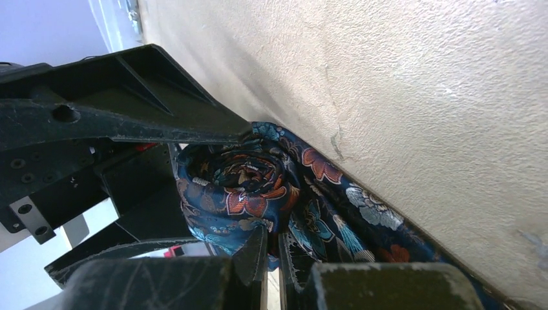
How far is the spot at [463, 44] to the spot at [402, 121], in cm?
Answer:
3.0 centimeters.
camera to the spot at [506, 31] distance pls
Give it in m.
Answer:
0.065 meters.
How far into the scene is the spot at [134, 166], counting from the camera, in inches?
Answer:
7.6 inches.
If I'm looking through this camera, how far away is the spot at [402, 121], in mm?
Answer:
97 millimeters.
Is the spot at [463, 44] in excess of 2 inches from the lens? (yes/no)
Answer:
Yes.
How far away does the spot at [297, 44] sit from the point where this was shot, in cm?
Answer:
13.0 centimeters.
